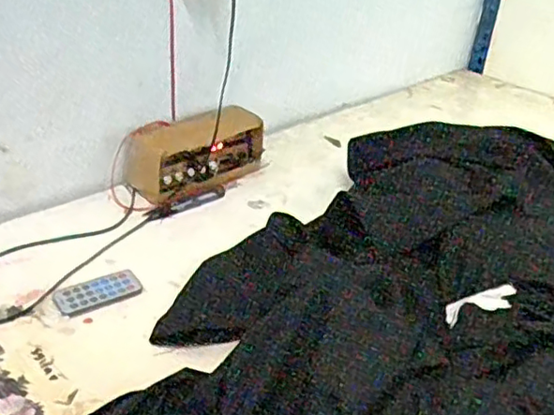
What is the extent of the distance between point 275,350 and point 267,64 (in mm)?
560

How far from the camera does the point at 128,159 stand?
0.79 metres

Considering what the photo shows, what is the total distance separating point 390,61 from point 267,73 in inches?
12.58

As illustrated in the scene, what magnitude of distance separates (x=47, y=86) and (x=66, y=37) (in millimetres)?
61

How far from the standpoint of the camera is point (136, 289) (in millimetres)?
634

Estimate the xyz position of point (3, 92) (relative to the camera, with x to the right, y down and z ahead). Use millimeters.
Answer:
(-298, -125, 656)

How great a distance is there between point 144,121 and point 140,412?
17.56 inches

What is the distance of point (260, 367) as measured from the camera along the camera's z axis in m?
0.48

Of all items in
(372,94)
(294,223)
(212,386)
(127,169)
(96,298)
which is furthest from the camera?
(372,94)

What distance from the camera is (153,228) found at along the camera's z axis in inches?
28.60

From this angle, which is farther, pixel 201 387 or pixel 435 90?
pixel 435 90

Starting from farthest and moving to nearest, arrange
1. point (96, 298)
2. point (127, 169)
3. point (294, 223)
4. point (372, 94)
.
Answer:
point (372, 94) > point (127, 169) > point (294, 223) > point (96, 298)

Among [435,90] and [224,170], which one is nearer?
[224,170]

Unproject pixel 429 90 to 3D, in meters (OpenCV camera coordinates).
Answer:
(0.290, -0.223, 1.184)

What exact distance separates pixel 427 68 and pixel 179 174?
0.66 m

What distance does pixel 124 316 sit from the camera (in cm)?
60.0

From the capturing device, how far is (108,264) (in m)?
0.68

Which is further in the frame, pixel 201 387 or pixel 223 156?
pixel 223 156

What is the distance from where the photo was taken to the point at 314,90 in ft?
3.44

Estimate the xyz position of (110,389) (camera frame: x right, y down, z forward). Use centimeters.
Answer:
(-14.4, 15.7, 52.5)

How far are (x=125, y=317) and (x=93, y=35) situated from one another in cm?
34.0

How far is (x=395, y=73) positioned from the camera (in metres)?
1.18

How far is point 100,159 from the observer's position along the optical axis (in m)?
0.79
